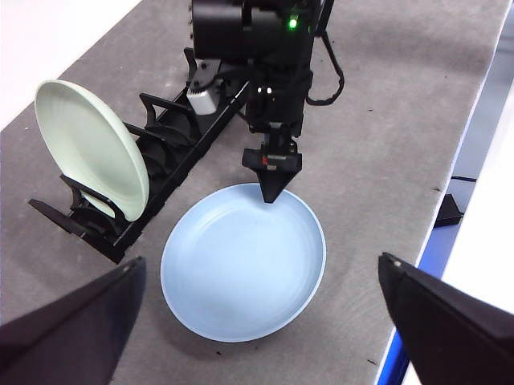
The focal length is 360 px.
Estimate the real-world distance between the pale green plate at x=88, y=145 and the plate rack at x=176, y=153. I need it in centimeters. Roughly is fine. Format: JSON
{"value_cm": 12}
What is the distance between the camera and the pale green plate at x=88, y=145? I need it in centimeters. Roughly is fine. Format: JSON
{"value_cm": 49}
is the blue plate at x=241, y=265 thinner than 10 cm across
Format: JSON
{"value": false}
